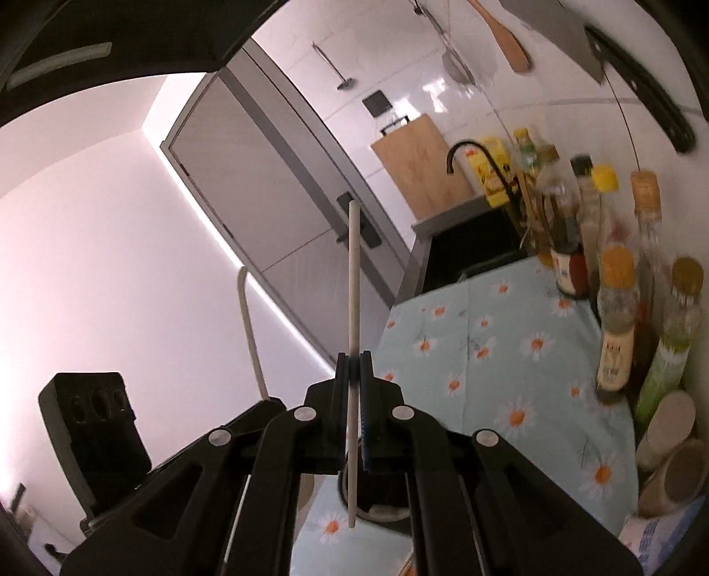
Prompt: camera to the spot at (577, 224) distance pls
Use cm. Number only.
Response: 28.9

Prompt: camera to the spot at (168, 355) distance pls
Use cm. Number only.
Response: 111.1

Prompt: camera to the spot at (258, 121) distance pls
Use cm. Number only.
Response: 102.4

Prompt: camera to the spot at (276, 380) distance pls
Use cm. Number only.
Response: 158.5

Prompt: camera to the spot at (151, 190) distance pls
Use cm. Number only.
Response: 120.0

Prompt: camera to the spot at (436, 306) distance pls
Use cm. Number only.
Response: 61.9

